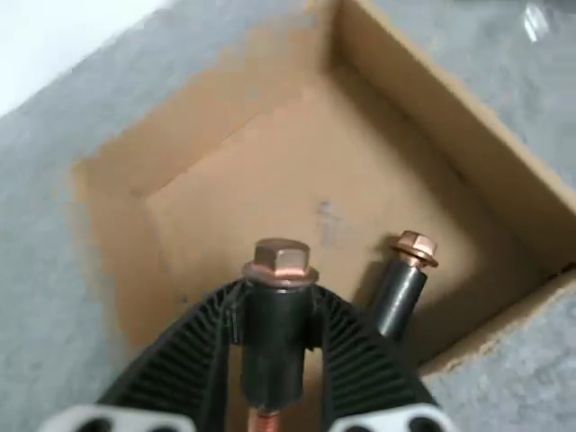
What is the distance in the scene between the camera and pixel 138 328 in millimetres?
162

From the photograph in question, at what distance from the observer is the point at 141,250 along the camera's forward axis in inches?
7.79

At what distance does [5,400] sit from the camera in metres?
0.221

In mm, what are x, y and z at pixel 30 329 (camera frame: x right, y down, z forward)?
(-153, 65, 232)

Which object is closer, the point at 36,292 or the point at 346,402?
the point at 346,402

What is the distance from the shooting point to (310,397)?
17.4 cm

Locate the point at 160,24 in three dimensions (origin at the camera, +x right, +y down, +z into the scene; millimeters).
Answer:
(-99, -138, 293)

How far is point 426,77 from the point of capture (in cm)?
15.9

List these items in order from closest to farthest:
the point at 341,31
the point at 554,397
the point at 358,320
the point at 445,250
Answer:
the point at 358,320 → the point at 554,397 → the point at 445,250 → the point at 341,31

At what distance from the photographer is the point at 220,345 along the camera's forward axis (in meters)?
0.097

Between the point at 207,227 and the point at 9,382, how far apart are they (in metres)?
0.142

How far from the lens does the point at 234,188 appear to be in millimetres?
222

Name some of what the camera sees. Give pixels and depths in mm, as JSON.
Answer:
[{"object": "cardboard box", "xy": [207, 193], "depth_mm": 226}, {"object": "copper bolt", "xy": [282, 261], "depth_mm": 113}]

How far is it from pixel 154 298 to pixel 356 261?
0.307 ft

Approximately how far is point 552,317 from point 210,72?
179 millimetres

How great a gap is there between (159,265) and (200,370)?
0.129 meters

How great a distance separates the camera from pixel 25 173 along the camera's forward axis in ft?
0.915

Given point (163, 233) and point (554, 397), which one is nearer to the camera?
point (554, 397)
